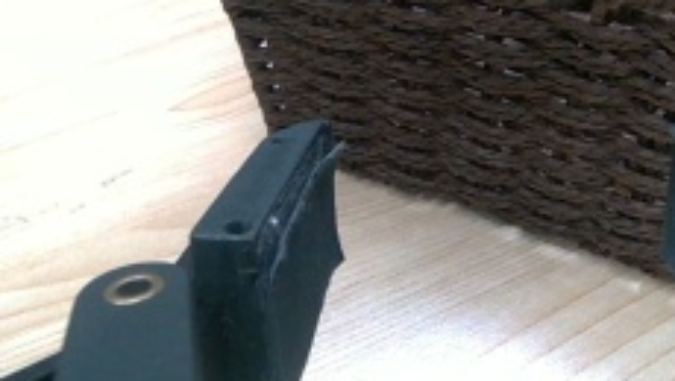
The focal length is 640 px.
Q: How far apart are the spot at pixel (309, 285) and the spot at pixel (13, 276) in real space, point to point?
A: About 0.202 metres.
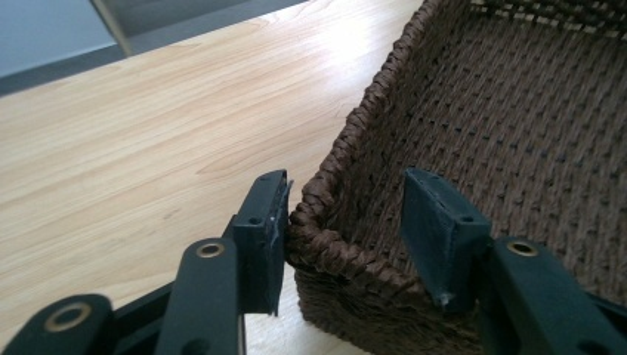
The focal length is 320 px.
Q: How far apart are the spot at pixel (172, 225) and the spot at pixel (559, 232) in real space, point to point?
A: About 0.262 metres.
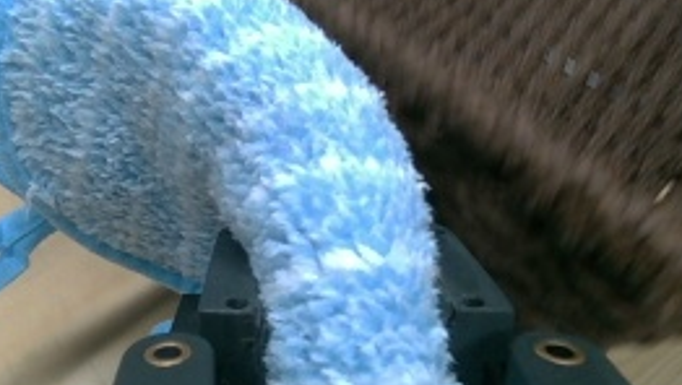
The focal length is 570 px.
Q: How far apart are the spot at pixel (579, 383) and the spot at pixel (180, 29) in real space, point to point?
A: About 0.072 metres.
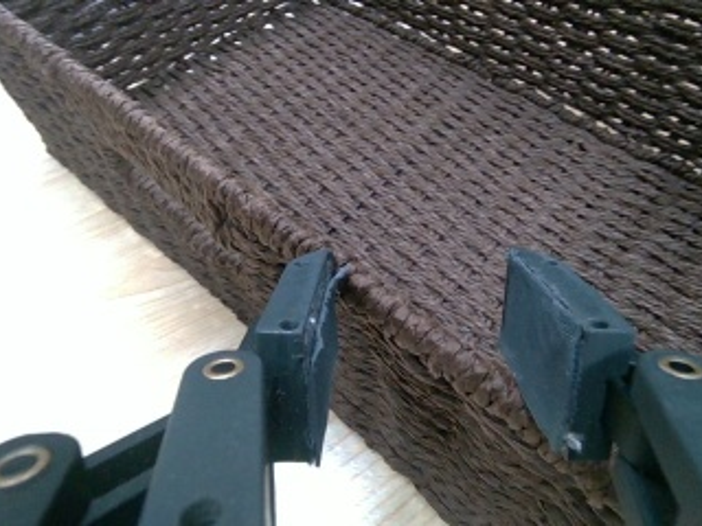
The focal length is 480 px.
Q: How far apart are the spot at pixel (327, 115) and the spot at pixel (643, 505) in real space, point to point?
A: About 0.290 metres.
